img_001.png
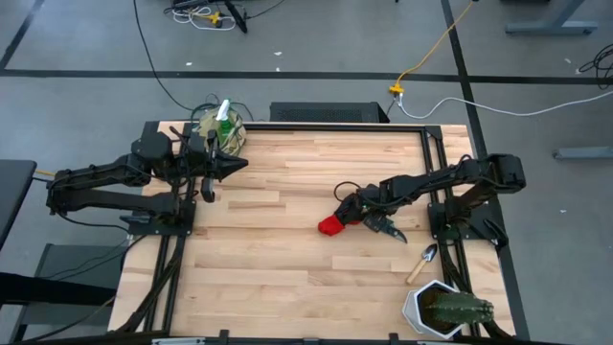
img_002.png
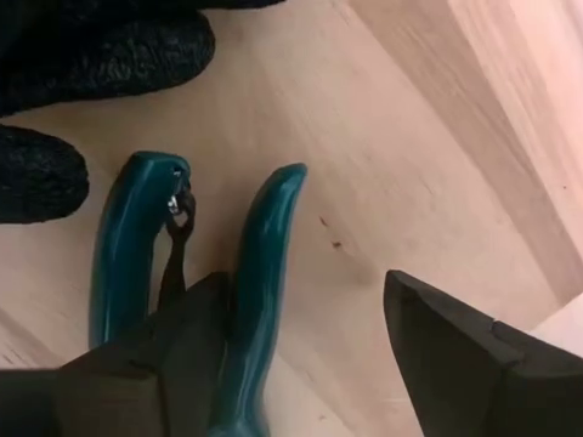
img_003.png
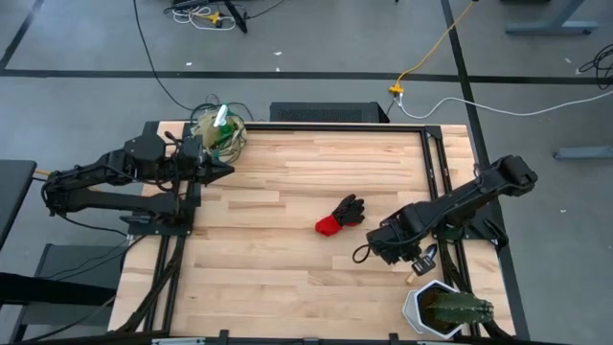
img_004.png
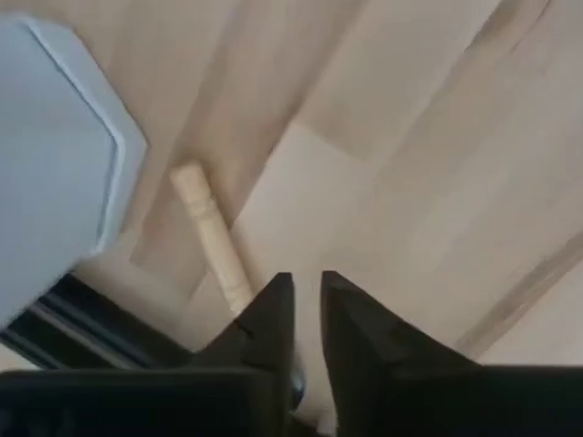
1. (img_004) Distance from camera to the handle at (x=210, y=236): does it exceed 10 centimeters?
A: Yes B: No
A: Yes
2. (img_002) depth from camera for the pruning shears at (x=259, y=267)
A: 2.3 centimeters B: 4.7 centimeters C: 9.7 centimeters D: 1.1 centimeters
C: 9.7 centimeters
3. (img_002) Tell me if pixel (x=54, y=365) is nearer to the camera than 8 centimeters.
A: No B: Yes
A: No
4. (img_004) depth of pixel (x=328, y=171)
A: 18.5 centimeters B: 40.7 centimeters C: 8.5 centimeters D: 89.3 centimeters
A: 18.5 centimeters
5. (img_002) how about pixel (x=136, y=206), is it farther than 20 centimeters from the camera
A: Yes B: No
B: No
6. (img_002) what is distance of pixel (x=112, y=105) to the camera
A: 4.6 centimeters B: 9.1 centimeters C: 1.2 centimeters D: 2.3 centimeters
B: 9.1 centimeters
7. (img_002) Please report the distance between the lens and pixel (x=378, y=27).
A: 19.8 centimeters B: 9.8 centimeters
B: 9.8 centimeters
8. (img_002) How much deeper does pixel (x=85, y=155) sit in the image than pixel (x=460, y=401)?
2.0 centimeters.
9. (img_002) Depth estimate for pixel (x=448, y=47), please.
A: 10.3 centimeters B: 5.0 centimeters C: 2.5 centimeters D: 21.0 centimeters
A: 10.3 centimeters
